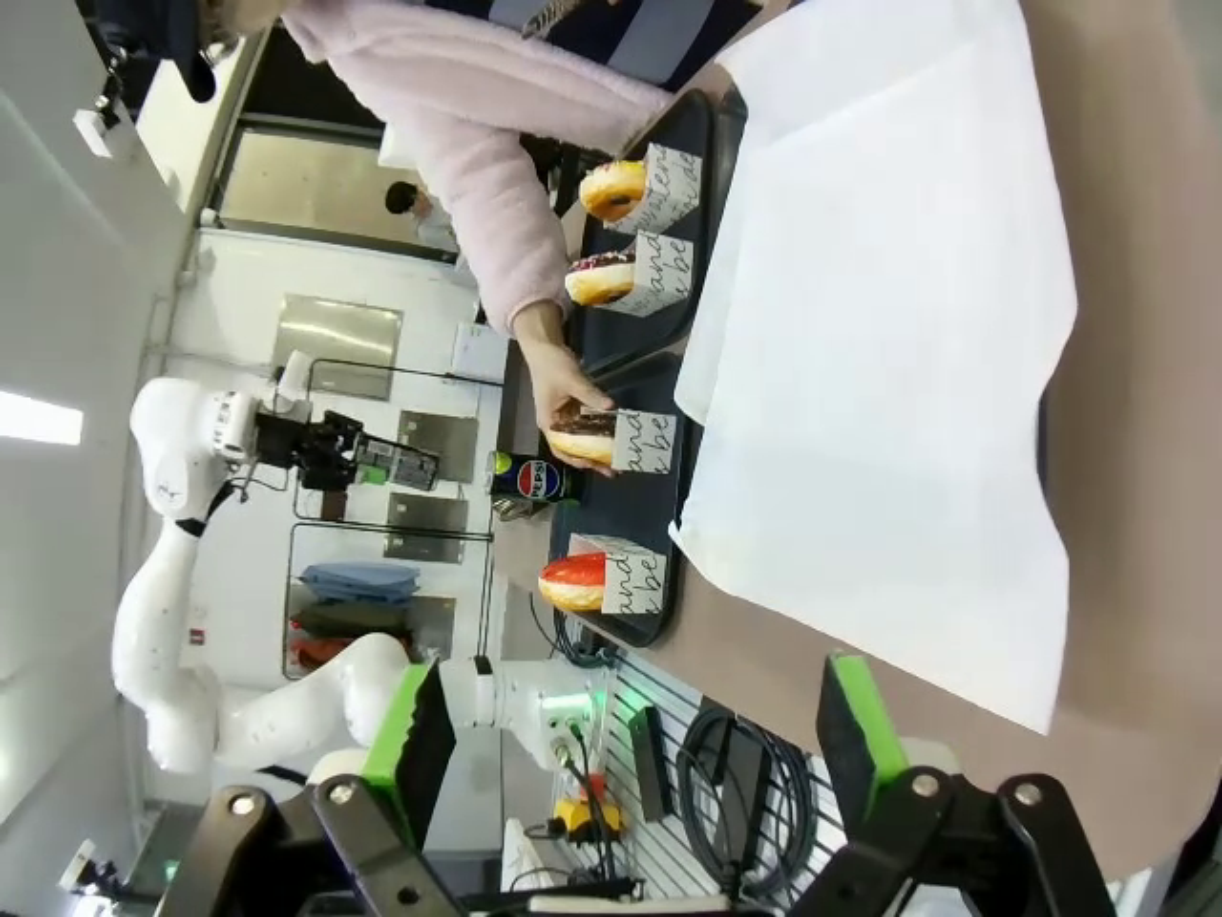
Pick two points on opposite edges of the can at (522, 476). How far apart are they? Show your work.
True size ≈ 10.1 cm
Edge pixels: (489, 473), (573, 482)
Apparent size = √((573 - 489)² + (482 - 473)²) = 84 px
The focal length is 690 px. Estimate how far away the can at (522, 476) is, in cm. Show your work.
Distance = focal length · true size / apparent size = 690 · 10.1 / 84 = 83.0 cm
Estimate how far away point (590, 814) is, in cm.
96.3
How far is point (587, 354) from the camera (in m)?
0.829
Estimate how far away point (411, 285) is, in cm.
305.6
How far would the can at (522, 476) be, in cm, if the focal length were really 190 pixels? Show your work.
Distance = focal length · true size / apparent size = 190 · 10.1 / 84 = 22.8 cm
